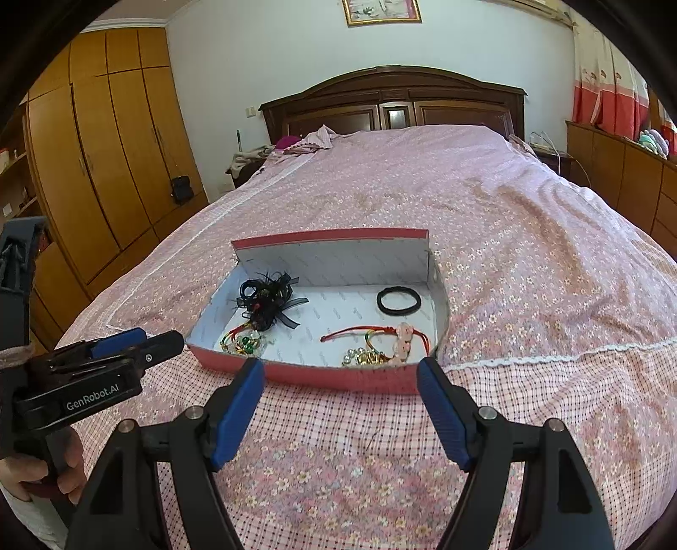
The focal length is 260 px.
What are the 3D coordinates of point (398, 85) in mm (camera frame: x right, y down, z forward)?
(418, -1476, 1367)

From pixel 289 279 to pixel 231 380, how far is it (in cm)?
15.0

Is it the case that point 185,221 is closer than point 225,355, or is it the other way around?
point 225,355

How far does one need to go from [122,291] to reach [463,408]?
727mm

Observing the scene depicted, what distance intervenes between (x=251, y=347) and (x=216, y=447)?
0.794 ft

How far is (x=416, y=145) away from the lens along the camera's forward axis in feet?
3.783

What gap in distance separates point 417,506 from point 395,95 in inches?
80.96

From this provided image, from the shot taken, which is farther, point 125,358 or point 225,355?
point 225,355

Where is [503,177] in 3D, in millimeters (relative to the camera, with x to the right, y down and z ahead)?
(520, -370, 643)

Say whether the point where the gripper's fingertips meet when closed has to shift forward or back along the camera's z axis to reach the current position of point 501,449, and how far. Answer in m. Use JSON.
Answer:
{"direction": "back", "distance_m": 0.076}

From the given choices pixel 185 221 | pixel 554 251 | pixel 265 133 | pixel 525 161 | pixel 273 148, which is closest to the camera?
pixel 554 251

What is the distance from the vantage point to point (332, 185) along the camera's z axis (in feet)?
2.547

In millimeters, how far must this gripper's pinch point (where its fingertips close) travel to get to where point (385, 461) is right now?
113

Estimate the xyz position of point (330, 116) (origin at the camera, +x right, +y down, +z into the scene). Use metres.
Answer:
(-0.065, -1.283, 1.562)

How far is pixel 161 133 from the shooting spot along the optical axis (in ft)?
5.001

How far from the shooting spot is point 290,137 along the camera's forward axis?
148.5 cm

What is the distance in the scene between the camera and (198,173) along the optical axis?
2084 mm

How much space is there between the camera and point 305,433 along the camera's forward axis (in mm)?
203

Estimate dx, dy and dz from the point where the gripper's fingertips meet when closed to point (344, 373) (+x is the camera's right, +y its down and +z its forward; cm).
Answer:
(0.3, 2.8, 7.6)

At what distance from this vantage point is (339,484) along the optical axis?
16.4cm

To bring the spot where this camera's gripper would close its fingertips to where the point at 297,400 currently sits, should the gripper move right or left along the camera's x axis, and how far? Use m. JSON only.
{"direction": "left", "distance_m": 0.040}

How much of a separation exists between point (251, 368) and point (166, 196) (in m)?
2.367

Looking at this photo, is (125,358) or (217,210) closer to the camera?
(125,358)

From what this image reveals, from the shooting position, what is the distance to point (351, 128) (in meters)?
1.569

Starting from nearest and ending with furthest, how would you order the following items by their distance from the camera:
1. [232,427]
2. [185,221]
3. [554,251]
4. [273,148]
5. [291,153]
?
1. [232,427]
2. [554,251]
3. [291,153]
4. [273,148]
5. [185,221]

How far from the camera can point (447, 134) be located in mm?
1198

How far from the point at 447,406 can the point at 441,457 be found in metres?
0.135
